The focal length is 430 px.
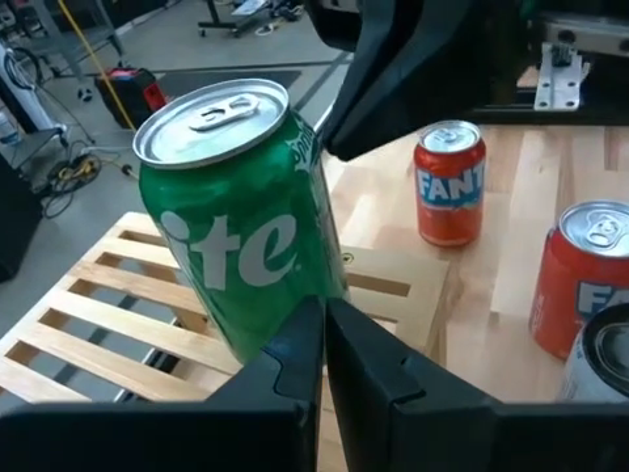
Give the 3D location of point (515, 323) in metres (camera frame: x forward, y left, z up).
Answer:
(0.387, -0.177, -0.077)

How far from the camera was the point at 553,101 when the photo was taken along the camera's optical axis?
584 millimetres

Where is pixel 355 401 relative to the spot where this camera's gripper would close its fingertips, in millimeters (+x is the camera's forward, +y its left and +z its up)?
(-34, -5, -9)

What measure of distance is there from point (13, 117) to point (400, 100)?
3.755 meters

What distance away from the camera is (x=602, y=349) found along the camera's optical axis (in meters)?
0.197

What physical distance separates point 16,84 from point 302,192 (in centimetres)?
345.6

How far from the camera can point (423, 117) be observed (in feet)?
0.601

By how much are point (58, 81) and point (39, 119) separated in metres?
1.041

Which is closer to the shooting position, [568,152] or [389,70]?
[389,70]

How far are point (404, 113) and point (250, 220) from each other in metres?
0.085

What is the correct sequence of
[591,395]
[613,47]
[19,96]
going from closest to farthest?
[613,47] < [591,395] < [19,96]

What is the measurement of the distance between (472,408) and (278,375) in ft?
0.105

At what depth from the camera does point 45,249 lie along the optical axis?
83.77 inches

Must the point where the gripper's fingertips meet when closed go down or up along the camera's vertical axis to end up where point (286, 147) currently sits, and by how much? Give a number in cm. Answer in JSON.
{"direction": "up", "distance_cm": 4.8}

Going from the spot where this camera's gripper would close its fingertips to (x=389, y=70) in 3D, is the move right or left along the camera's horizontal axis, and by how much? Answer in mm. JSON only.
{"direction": "right", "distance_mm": 27}

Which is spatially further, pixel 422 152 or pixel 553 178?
pixel 553 178

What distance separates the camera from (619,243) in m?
0.278

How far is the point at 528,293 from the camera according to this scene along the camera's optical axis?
0.406 m

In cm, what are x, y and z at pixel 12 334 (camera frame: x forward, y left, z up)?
(26.1, 19.8, -6.5)

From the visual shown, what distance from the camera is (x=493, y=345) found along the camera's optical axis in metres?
0.376

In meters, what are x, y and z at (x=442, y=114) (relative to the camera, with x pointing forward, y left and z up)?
(0.187, -0.055, 0.052)

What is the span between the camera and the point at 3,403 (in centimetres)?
23.6

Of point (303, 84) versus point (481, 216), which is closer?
point (481, 216)

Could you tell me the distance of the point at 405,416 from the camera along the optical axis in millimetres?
55

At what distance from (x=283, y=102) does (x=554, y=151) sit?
0.515m

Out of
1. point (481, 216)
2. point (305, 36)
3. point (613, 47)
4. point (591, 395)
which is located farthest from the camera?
point (305, 36)

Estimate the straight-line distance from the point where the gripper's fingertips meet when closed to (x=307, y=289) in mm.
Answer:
51
